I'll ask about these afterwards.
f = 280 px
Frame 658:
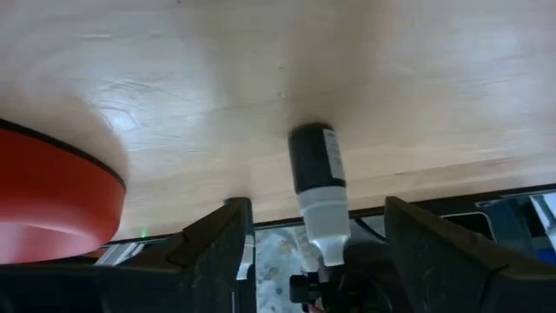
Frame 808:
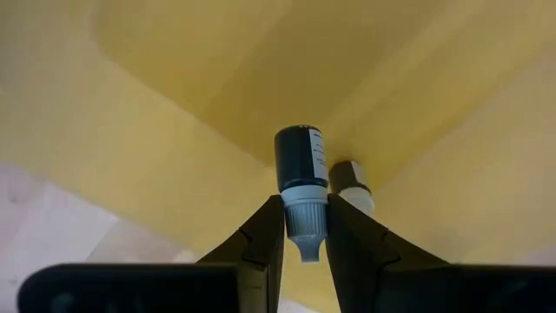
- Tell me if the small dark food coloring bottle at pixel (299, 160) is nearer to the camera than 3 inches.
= no
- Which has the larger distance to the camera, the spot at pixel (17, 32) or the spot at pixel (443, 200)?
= spot at pixel (443, 200)
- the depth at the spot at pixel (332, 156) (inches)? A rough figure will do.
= 6
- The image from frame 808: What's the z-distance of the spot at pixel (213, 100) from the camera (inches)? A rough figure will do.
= 6
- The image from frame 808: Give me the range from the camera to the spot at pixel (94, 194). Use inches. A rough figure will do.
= 7
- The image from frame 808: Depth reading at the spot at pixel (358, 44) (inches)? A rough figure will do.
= 5
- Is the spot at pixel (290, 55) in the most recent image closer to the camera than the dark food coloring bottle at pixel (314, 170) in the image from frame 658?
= no
